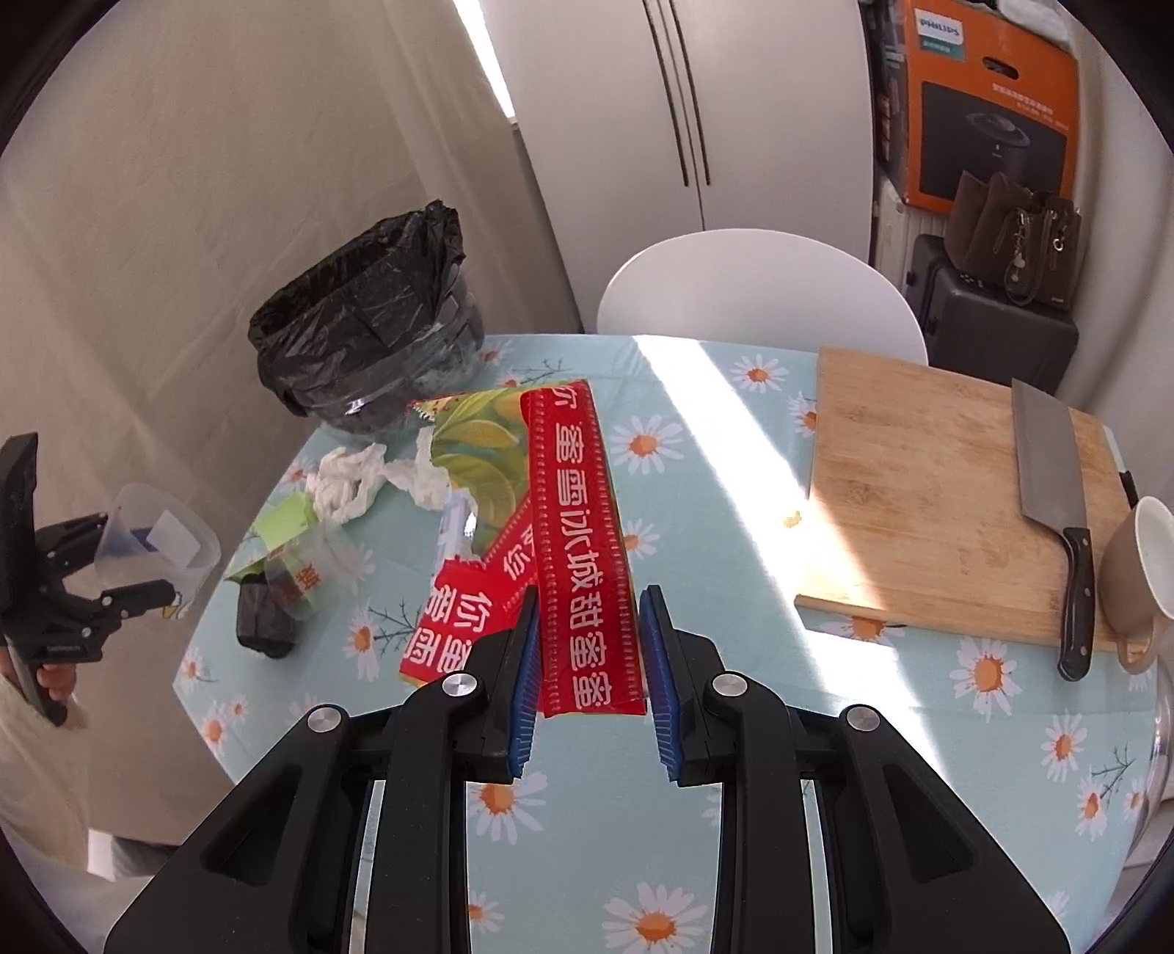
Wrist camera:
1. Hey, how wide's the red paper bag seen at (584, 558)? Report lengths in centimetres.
2.4 cm.
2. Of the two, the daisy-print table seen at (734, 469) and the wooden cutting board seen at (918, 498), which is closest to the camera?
The wooden cutting board.
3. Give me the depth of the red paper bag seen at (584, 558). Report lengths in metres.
0.119 m.
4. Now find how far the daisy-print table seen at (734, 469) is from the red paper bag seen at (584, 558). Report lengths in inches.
9.8 in.
